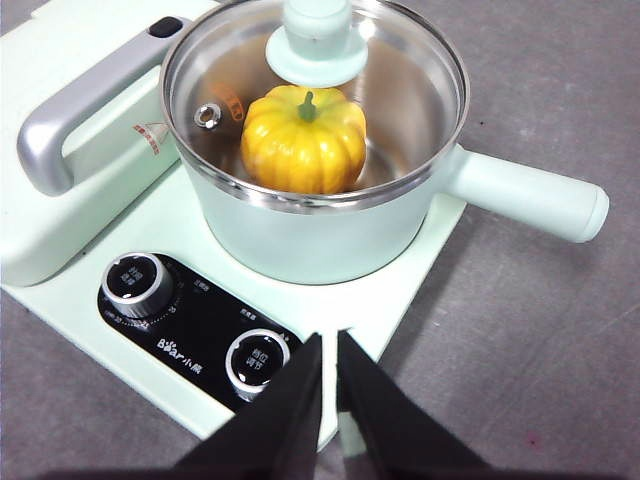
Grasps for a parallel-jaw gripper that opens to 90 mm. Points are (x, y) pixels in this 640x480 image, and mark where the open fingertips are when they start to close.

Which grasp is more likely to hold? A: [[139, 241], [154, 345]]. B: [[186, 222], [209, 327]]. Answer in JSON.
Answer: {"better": "A", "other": "misses"}

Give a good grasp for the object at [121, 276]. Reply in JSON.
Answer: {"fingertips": [[106, 242], [187, 340]]}

